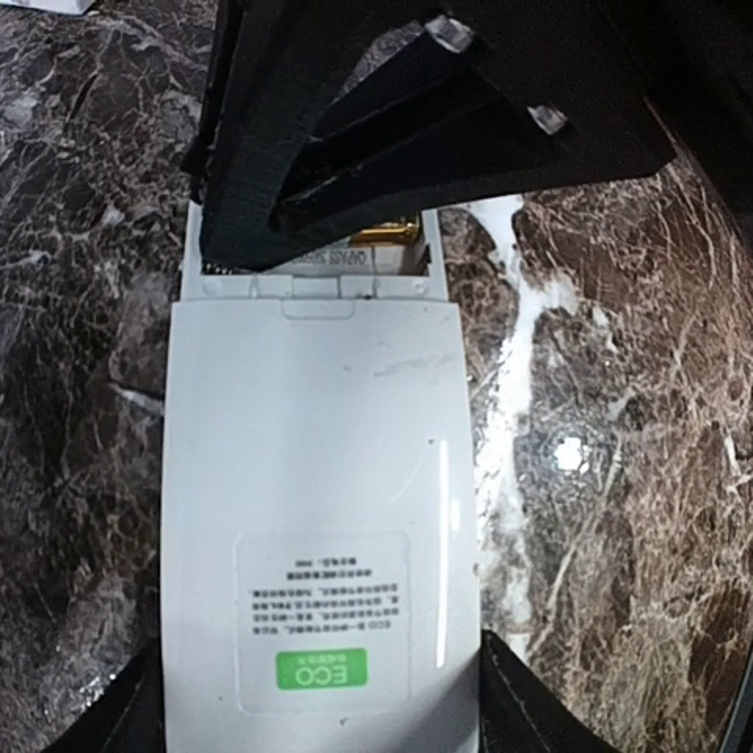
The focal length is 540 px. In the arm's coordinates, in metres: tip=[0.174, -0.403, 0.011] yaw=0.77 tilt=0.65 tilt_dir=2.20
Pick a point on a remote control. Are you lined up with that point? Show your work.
Remote control: at (316, 520)
Going straight down, the gripper lands at: (322, 663)
Gap right in the image ≈ -0.003 m
Gap up in the image ≈ 0.029 m
Image right, in the arm's axes = (cos(yaw), sin(yaw)) = (cos(0.77), sin(0.77)) = (0.718, 0.696)
Image up, in the arm's axes = (-sin(yaw), cos(yaw)) = (-0.696, 0.718)
Move = gap right × image right + gap up × image up = -0.003 × (0.718, 0.696) + 0.029 × (-0.696, 0.718) = (-0.022, 0.019) m
Goal = tip + move = (0.174, -0.403) + (-0.022, 0.019) = (0.152, -0.384) m
Length of the move = √((-0.022)² + 0.019²) = 0.029 m
Lined up (within 0.02 m)? 0.029 ≥ 0.02, so no
